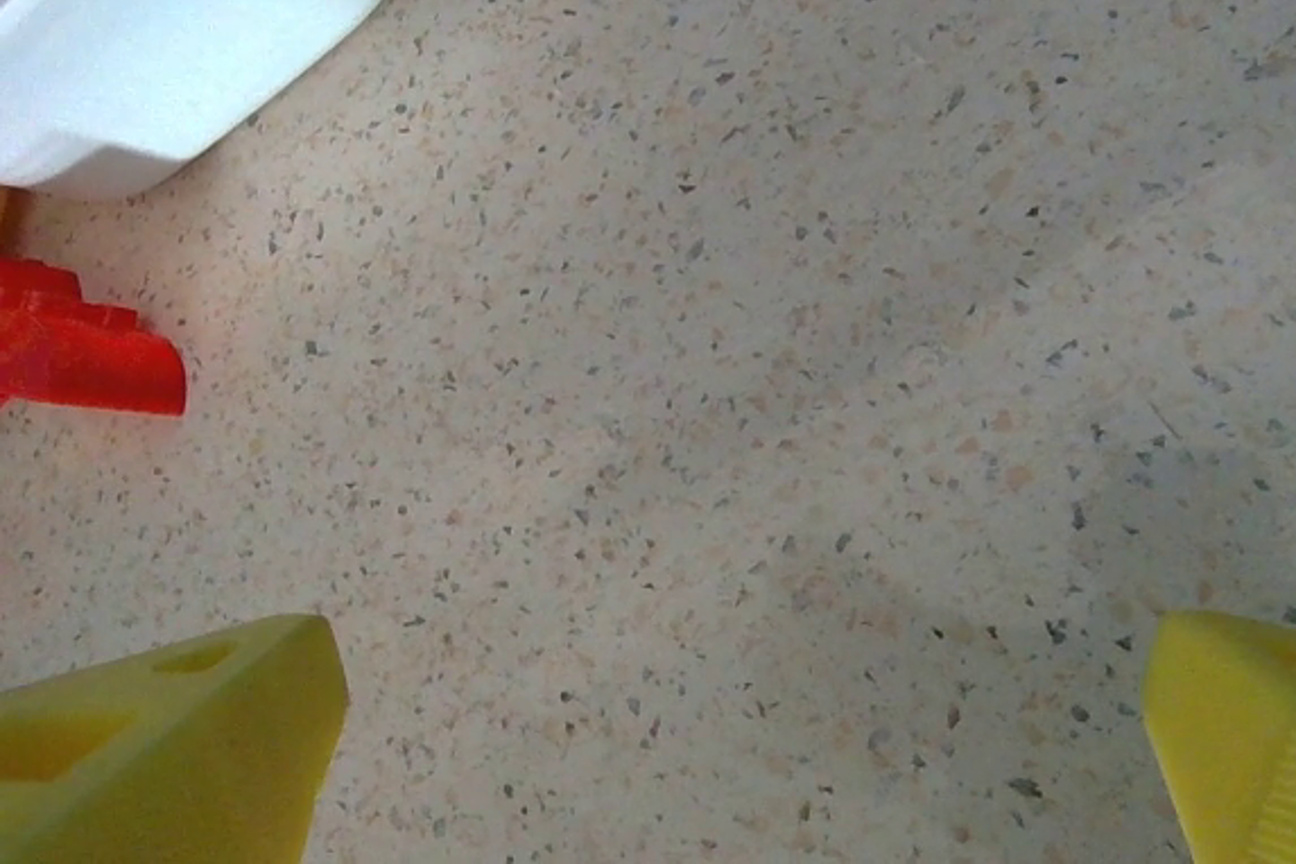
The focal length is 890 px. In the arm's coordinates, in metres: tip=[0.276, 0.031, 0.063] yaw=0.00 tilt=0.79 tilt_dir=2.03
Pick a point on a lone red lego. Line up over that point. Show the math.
Lone red lego: at (80, 356)
Spot straight below the gripper: (877, 616)
Gap right in the image ≈ -0.175 m
Gap up in the image ≈ 0.052 m
Image right, in the arm's axes = (cos(yaw), sin(yaw)) = (cos(0.00), sin(0.00)) = (1.000, 0.000)
Image up, in the arm's axes = (-sin(yaw), cos(yaw)) = (0.000, 1.000)
Move = gap right × image right + gap up × image up = -0.175 × (1.000, 0.000) + 0.052 × (0.000, 1.000) = (-0.175, 0.052) m
Goal = tip + move = (0.276, 0.031) + (-0.175, 0.052) = (0.101, 0.083) m
Length of the move = √((-0.175)² + 0.052²) = 0.183 m
Lined up before moving (within 0.02 m)? 0.183 ≥ 0.02, so no
